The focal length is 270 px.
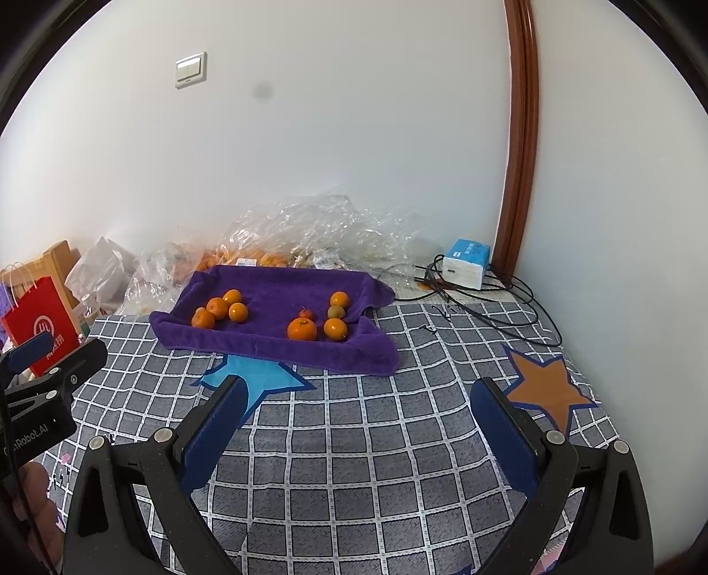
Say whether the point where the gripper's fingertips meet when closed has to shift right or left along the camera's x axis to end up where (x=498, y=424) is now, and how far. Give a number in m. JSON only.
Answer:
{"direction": "right", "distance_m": 0.048}

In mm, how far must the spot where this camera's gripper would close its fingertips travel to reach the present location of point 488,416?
63

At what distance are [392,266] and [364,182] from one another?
0.683 ft

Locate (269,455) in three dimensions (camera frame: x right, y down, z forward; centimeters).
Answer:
(-9.6, 16.5, 24.7)

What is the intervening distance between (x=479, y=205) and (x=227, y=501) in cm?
76.1

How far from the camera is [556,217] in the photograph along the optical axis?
45.7 cm

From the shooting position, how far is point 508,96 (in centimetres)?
45.8

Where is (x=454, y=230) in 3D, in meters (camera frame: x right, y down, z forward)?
(0.247, -0.182, 0.658)

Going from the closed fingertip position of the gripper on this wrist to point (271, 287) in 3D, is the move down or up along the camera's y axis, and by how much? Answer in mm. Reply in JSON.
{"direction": "up", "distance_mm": 64}

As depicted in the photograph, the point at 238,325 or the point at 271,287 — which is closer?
the point at 238,325

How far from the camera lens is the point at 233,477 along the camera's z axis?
0.22 m

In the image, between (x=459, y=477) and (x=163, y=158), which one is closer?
(x=459, y=477)

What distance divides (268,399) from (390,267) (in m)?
0.38

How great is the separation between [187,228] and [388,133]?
560 millimetres

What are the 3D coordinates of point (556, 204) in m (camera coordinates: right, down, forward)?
(0.429, -0.211, 0.451)

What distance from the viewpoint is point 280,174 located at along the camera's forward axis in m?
0.57

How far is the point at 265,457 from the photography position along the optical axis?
244mm

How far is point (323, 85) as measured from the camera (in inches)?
18.01

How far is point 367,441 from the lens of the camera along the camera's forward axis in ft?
0.88

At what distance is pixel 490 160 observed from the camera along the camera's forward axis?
22.03 inches

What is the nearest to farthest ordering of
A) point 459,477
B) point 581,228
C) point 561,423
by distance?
point 459,477, point 561,423, point 581,228

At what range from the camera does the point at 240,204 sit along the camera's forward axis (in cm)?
59.4

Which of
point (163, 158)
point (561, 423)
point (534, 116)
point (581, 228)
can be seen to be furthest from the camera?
point (163, 158)

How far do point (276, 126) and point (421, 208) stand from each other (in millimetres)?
395

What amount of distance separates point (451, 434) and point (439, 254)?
1.527 feet

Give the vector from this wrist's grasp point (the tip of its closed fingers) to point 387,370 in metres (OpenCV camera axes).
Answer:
(0.036, 0.055, 0.222)

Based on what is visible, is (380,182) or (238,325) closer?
(238,325)
